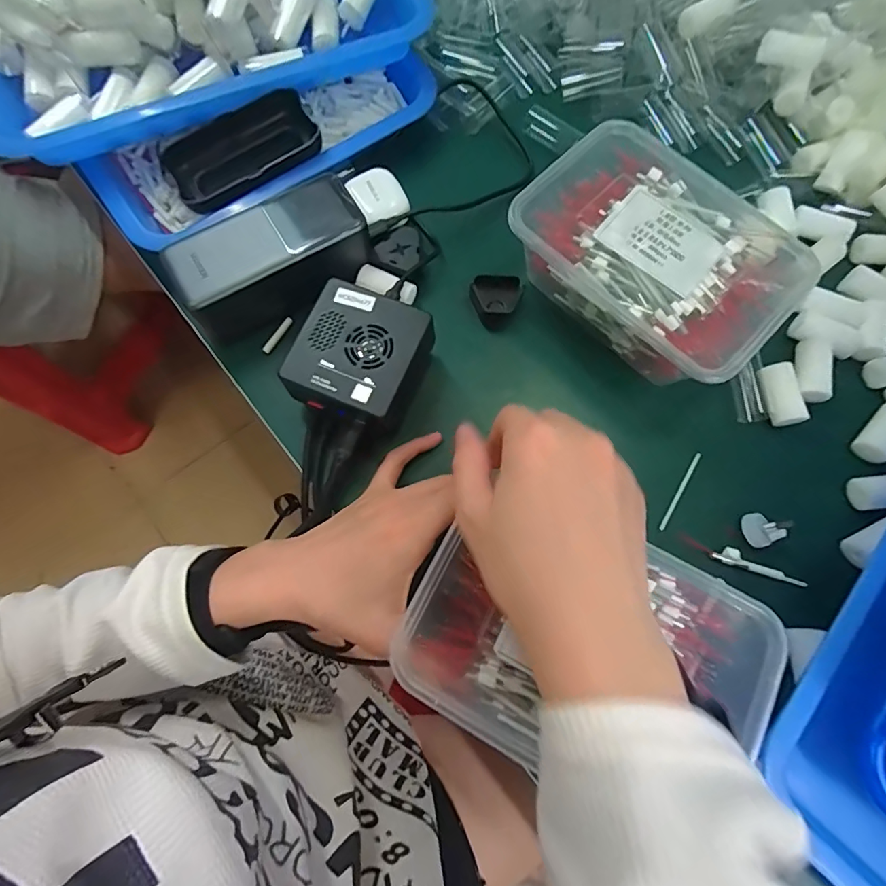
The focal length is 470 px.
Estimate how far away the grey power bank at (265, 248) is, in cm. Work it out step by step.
Edges: (182, 301), (364, 216)
Physical span ≈ 13.9 cm
Span in pixels = √((364 - 182)² + (301 - 216)²) = 201 px
Distance = focal length × physical span / span in pixels = 470 × 13.9 / 201 = 32.5 cm
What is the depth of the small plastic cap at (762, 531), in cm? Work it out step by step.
Edges: (739, 524), (792, 524)
Physical span ≈ 3.3 cm
Span in pixels = 792 - 739 = 53 px
Distance = focal length × physical span / span in pixels = 470 × 3.3 / 53 = 29.3 cm
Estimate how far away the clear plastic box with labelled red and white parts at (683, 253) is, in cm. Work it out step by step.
Edges: (547, 167), (764, 345)
Physical span ≈ 18.9 cm
Span in pixels = √((764 - 547)² + (345 - 167)²) = 281 px
Distance = focal length × physical span / span in pixels = 470 × 18.9 / 281 = 31.6 cm
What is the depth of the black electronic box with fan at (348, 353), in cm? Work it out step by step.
Edges: (297, 334), (420, 382)
Physical span ≈ 8.5 cm
Span in pixels = √((420 - 297)² + (382 - 334)²) = 132 px
Distance = focal length × physical span / span in pixels = 470 × 8.5 / 132 = 30.3 cm
